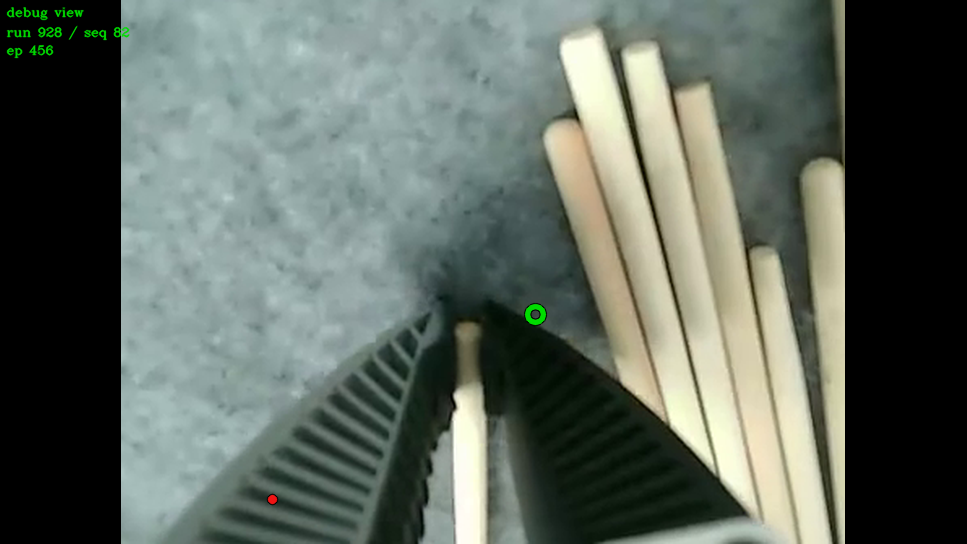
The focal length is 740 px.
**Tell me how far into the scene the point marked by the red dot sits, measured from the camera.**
88 mm.

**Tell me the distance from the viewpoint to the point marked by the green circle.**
117 mm.

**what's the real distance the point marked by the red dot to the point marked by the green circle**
48 mm.

